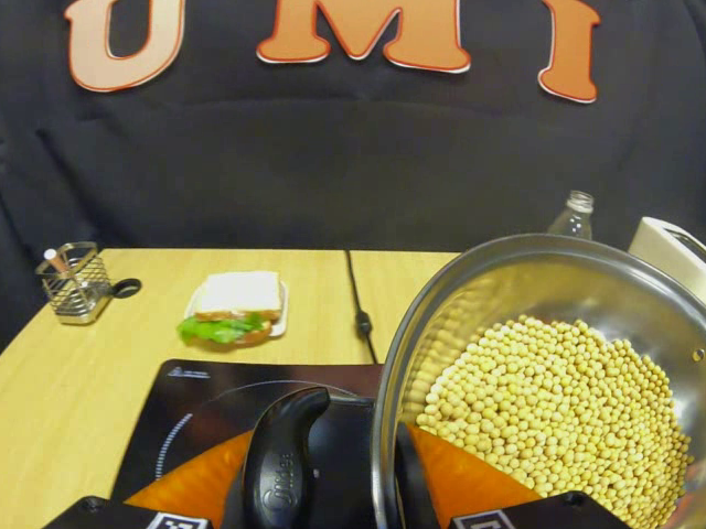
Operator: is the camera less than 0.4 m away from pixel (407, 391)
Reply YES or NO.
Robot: YES
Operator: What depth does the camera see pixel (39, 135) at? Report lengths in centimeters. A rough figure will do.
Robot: 48 cm
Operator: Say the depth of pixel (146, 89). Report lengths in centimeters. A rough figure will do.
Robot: 48 cm
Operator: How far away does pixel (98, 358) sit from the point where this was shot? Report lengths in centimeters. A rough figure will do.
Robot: 35 cm
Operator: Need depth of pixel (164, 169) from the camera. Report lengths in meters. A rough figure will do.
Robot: 0.59 m
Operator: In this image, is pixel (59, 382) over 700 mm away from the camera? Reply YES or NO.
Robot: NO
